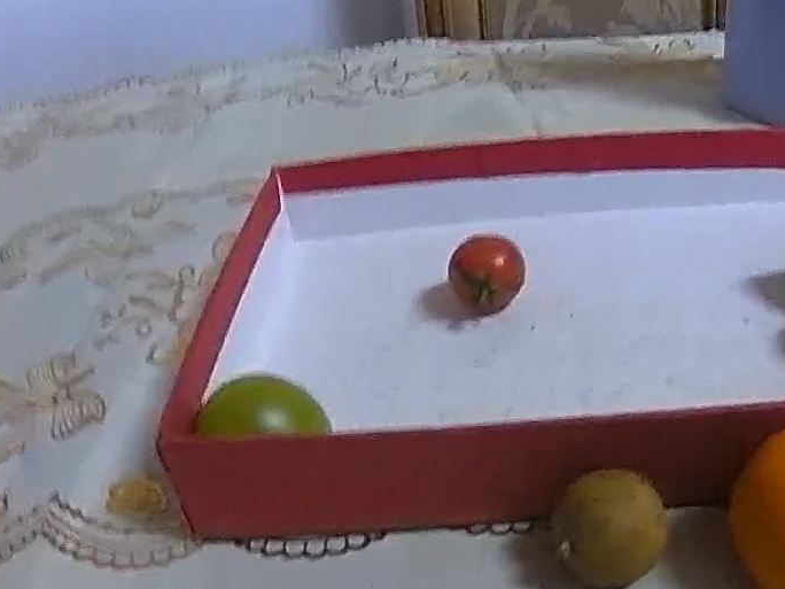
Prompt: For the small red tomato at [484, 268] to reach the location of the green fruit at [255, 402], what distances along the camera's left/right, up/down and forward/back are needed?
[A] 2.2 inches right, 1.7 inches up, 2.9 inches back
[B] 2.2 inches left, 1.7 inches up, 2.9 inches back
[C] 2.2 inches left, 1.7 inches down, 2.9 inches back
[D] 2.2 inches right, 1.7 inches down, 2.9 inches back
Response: [C] 2.2 inches left, 1.7 inches down, 2.9 inches back

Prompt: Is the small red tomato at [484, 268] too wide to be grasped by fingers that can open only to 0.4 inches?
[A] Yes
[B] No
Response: [A] Yes

